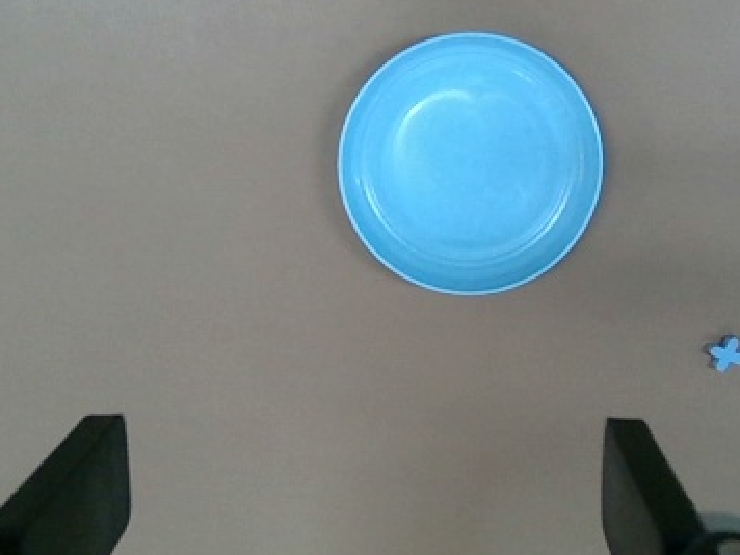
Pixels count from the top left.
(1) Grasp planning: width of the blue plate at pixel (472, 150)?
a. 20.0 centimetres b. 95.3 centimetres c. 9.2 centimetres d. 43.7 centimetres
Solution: a
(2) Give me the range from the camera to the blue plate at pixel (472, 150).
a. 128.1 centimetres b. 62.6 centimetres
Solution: b
